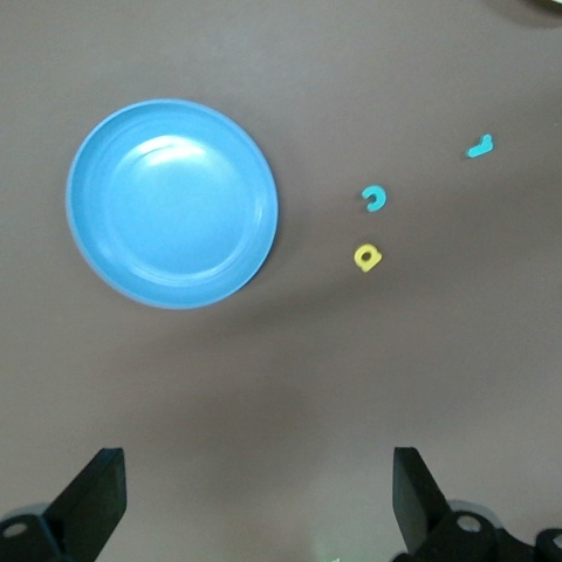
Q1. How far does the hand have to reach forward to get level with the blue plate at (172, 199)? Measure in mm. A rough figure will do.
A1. 294 millimetres

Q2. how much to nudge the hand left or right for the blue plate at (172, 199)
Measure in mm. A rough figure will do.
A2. left: 105 millimetres

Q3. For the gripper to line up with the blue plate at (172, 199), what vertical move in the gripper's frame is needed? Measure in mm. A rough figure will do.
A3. up: 122 millimetres

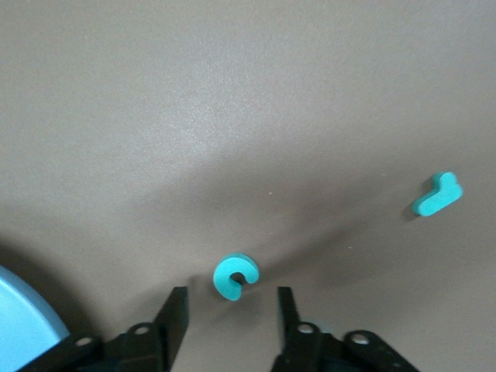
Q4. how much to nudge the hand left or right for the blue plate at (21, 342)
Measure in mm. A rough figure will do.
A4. left: 119 millimetres

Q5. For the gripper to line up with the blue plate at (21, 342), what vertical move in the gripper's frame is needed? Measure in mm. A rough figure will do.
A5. down: 25 millimetres

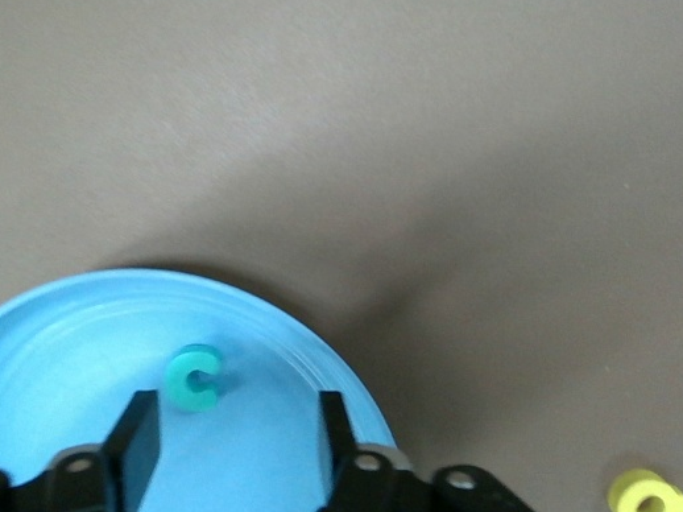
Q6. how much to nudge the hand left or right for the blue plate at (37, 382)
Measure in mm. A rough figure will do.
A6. left: 85 millimetres

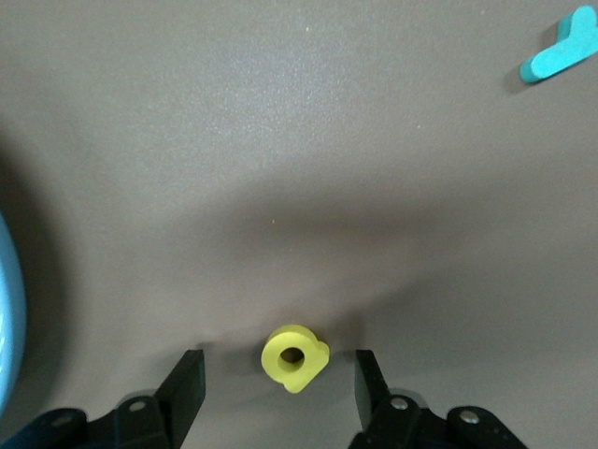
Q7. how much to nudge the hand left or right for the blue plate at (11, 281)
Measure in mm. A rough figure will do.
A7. left: 91 millimetres

